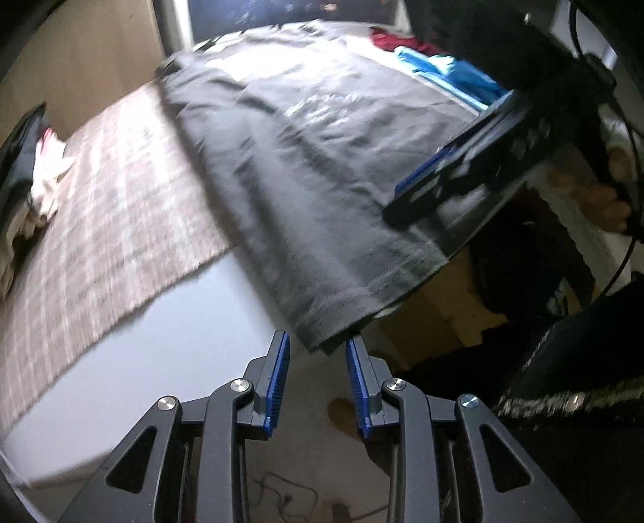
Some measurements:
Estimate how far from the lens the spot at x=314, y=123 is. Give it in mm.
Depth: 215mm.
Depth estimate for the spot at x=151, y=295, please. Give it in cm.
The depth is 15.3cm.
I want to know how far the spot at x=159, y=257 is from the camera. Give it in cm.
Close to 16.5cm.
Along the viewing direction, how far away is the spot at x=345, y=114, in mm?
Roughly 226mm from the viewpoint.
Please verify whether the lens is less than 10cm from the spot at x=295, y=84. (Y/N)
N
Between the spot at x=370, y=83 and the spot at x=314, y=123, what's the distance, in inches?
Roughly 6.0in in a straight line.
